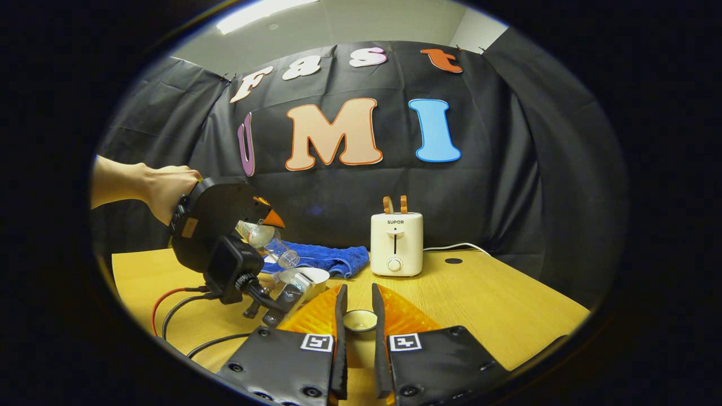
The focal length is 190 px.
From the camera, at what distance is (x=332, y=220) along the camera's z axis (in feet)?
2.248

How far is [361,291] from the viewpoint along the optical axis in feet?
1.133

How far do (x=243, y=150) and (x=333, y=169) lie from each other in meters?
0.523

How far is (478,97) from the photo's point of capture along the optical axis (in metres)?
0.510

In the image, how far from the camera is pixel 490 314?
183 millimetres

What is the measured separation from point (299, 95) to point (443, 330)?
979 mm

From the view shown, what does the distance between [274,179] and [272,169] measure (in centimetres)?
5.3

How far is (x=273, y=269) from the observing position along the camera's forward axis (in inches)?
16.83

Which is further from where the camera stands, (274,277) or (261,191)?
(261,191)

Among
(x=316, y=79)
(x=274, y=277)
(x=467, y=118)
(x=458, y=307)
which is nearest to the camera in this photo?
(x=458, y=307)

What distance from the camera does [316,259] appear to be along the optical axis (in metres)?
0.461

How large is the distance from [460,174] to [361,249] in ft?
1.484

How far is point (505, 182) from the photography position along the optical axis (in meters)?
0.508

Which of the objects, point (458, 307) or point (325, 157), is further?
point (325, 157)

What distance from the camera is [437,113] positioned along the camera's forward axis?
565 mm

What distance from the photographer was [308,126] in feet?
2.101

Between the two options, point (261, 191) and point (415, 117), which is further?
point (261, 191)

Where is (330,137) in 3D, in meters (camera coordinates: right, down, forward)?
(-0.124, -0.310, 0.637)

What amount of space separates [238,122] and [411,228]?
109.6 cm

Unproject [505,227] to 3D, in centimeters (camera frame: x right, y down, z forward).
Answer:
(54.3, 8.4, 52.1)

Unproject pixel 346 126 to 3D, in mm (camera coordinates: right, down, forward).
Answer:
(-61, -360, 627)

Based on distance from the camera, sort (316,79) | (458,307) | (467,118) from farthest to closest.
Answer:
1. (316,79)
2. (467,118)
3. (458,307)

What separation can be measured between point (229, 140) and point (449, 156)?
114.2 cm
